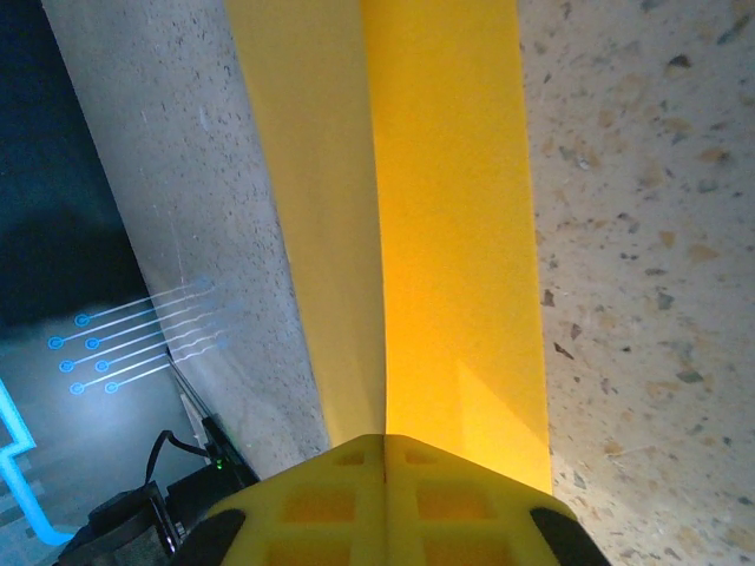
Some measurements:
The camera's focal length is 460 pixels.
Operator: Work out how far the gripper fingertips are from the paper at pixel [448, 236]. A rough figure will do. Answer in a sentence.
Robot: Measured from the fingertips, the paper at pixel [448, 236] is 5 centimetres away.
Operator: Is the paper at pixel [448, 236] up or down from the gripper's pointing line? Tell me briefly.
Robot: It's up.
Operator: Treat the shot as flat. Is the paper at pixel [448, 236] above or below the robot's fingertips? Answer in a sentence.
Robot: In the shot, the paper at pixel [448, 236] is above the robot's fingertips.
